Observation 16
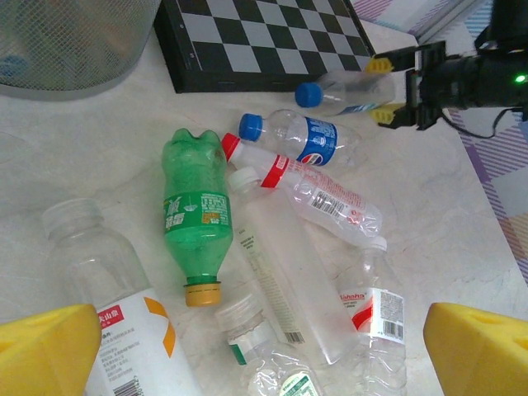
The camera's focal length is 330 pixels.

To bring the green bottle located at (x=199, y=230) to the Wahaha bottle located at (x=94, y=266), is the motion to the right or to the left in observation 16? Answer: left
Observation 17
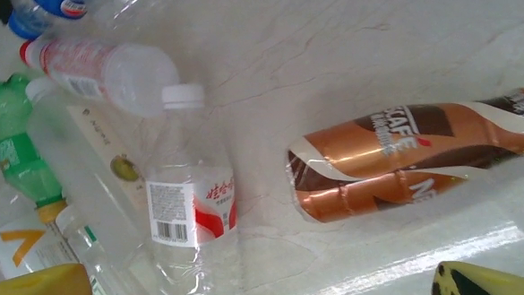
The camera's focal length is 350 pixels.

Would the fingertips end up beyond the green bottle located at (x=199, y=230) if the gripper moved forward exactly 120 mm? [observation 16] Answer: nope
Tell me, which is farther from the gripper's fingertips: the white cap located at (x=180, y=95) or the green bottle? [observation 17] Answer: green bottle
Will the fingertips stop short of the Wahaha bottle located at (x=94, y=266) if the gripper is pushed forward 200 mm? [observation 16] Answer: nope
